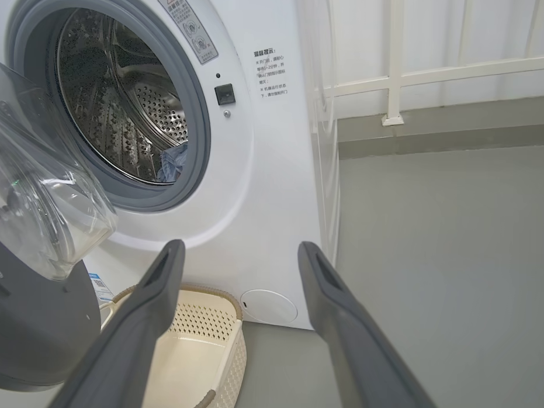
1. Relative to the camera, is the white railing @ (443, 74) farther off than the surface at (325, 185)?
Yes
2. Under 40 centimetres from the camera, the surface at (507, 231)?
No
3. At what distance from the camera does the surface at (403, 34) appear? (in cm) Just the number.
91.5
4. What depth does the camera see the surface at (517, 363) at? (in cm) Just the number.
45.2
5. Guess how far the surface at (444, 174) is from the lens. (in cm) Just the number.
91.5
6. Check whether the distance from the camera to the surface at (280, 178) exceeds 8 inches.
Yes
